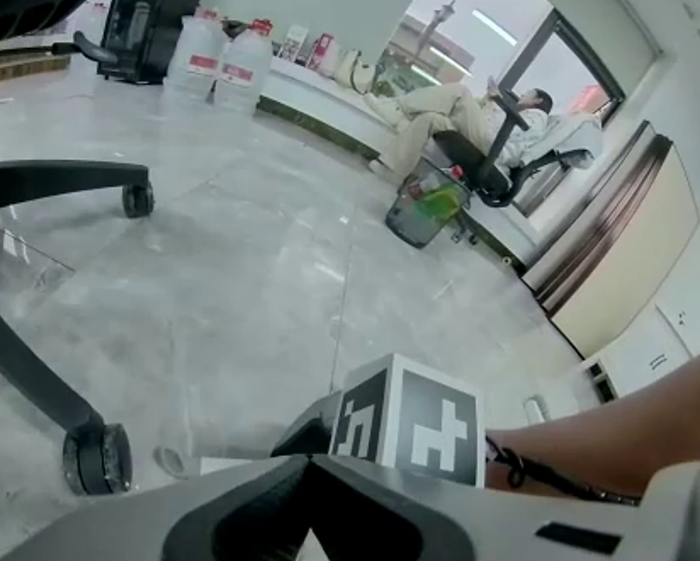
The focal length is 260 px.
Can you tell how far point (308,368) is from the camera?
(A) 359 millimetres
(B) 614 millimetres
A
Guess how far point (286,118) is from the lens.
(A) 1733 millimetres
(B) 458 millimetres
(C) 890 millimetres
A
How much further from the camera does point (435,172) appear to be than point (191,434)?
(A) 662 millimetres
(B) 1284 millimetres
(C) 176 millimetres
(D) 341 millimetres
A
distance camera point (245,347)
(A) 324 millimetres
(B) 650 millimetres
(C) 1306 millimetres
A
